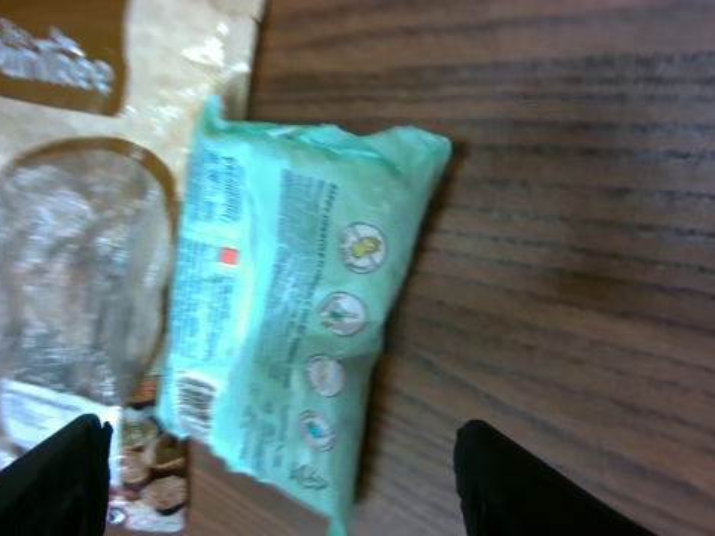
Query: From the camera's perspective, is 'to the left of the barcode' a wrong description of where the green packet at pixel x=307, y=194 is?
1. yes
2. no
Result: 1
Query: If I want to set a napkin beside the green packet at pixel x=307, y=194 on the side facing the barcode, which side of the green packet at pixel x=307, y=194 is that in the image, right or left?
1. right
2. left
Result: 2
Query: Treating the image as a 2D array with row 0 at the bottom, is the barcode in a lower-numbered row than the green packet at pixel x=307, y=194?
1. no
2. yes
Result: 2
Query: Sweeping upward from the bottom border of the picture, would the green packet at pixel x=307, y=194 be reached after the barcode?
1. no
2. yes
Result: 2
